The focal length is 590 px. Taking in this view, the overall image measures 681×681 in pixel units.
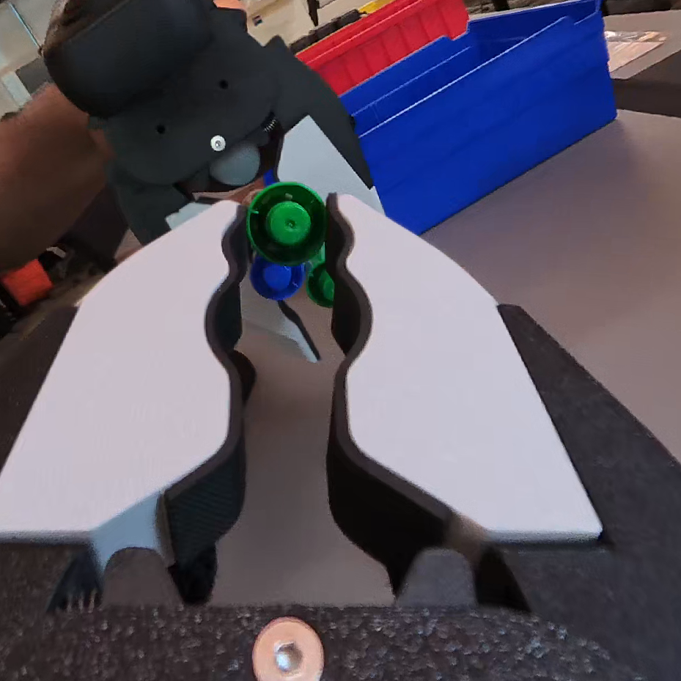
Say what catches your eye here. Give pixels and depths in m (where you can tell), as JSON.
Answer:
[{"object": "blue cap", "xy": [274, 280]}, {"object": "red bin", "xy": [392, 28], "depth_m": 0.801}, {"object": "blue bin", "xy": [484, 105], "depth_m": 0.446}, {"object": "green cap", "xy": [320, 284]}]

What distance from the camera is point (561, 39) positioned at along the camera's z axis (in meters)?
0.441

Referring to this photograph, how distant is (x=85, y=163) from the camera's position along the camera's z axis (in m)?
0.328

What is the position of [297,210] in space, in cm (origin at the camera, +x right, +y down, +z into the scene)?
(-1.0, -3.0, 12.5)

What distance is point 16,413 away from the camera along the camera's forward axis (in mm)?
75

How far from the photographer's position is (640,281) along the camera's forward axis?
331mm

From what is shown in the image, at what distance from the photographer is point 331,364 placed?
40.0 centimetres

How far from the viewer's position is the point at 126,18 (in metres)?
0.130

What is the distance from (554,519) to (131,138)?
20.2cm

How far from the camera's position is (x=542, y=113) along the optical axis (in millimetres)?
469

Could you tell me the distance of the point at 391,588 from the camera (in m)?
0.256

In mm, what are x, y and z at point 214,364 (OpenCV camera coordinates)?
(-19, 2, 84)
